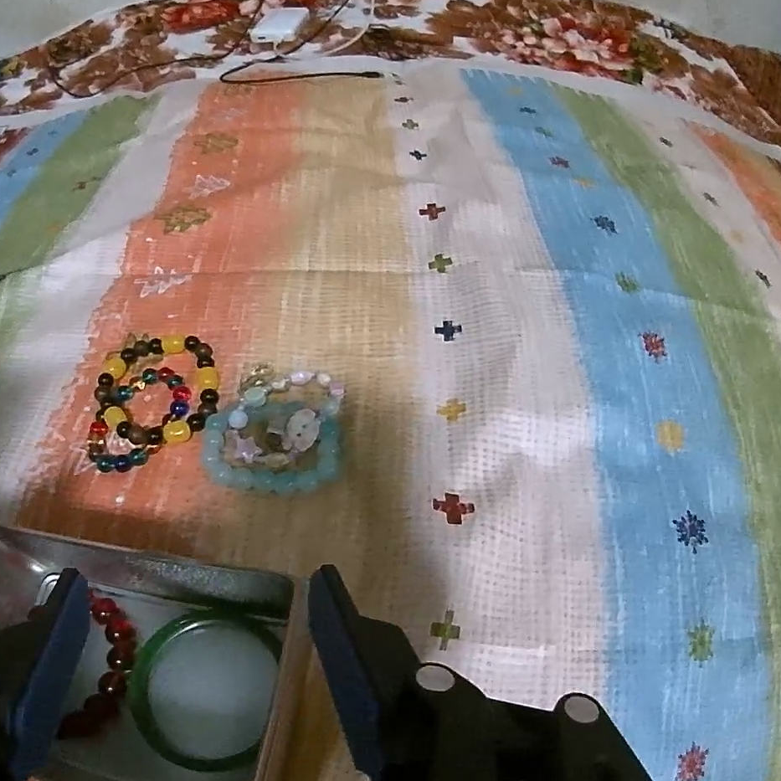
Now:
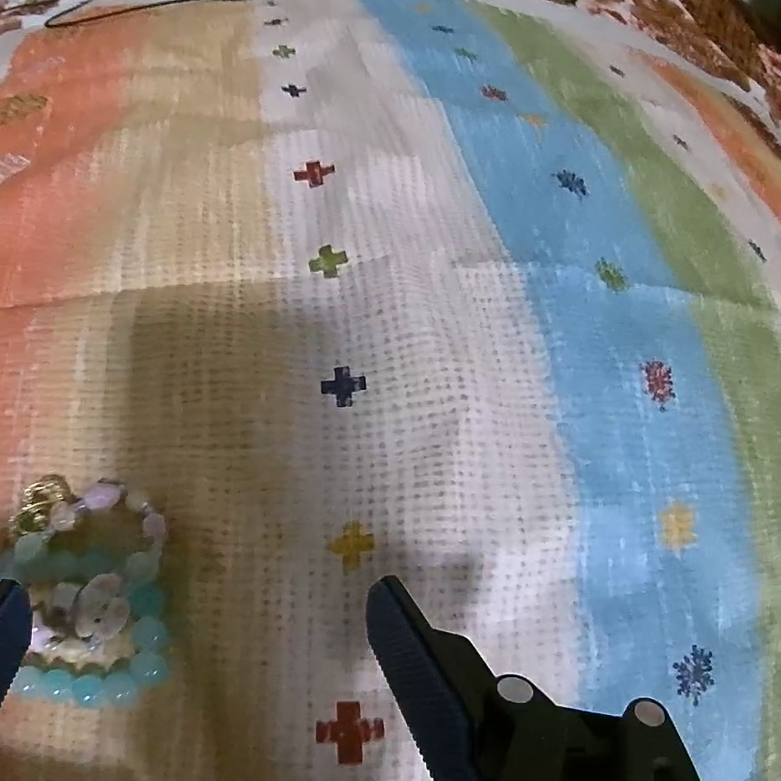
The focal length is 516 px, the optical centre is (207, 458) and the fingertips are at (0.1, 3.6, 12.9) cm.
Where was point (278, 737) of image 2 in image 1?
[409, 508]
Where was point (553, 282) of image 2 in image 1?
[582, 282]
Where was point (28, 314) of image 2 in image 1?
[245, 276]
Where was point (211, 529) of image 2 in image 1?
[369, 396]
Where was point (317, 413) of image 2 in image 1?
[433, 343]
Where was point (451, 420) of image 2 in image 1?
[511, 346]
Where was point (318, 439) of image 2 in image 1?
[433, 355]
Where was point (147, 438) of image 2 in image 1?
[329, 349]
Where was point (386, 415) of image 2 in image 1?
[473, 344]
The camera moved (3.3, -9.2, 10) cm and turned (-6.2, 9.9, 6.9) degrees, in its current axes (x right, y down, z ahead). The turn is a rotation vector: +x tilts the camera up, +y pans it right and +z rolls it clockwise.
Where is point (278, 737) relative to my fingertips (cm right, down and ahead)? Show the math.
In image 1: (409, 508)
Lens distortion: too large to triangulate
Depth ≈ 13.6 cm
Right of the camera ≈ 2.1 cm
Down from the camera ≈ 8.3 cm
Offset = (right, down, depth) - fingertips = (2.1, 8.3, 13.6) - (0.1, 3.6, 12.9) = (2.0, 4.7, 0.7) cm
Is that point where the fingertips would close? no
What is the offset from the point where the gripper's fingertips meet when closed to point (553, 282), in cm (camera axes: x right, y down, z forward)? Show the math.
In image 1: (582, 282)
Lens distortion: too large to triangulate
Depth ≈ 17.3 cm
Right of the camera ≈ 14.7 cm
Down from the camera ≈ -7.5 cm
Offset = (right, down, depth) - fingertips = (14.7, -7.5, 17.3) - (0.1, 3.6, 12.9) = (14.6, -11.1, 4.4) cm
Is that point where the fingertips would close? no
